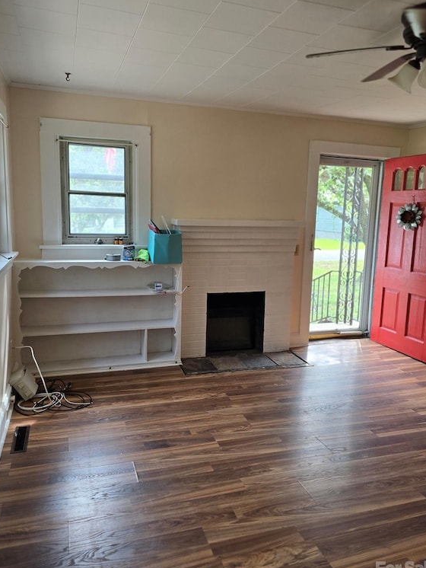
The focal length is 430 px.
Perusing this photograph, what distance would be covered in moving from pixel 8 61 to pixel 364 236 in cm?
403

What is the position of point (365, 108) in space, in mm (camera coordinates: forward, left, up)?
(4025, -1426, 1639)

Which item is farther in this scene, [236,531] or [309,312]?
[309,312]

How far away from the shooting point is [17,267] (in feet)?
11.5

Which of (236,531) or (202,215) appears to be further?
(202,215)

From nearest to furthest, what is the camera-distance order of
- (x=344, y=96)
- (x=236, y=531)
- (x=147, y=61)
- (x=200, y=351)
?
(x=236, y=531)
(x=147, y=61)
(x=344, y=96)
(x=200, y=351)

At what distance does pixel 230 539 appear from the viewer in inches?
77.8

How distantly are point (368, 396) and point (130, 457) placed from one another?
2.03 meters

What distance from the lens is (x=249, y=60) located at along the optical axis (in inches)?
111

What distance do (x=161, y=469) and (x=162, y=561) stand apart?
0.65 meters

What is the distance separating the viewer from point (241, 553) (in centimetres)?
190

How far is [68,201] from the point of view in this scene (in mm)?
3848

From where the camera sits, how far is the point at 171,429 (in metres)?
2.94

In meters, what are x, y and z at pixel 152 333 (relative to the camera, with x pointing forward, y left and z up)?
(4.25, 0.60, -0.49)

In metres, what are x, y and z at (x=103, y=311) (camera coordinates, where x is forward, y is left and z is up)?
(4.06, 1.04, -0.26)

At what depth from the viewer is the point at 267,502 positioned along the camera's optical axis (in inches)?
87.5

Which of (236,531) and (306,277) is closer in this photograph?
(236,531)

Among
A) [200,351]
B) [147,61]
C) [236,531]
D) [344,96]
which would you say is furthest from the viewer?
[200,351]

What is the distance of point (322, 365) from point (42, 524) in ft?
9.55

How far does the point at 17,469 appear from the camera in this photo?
244 centimetres

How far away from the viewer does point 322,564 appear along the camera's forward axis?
185cm

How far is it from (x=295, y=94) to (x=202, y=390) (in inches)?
102

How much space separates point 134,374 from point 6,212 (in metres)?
1.72
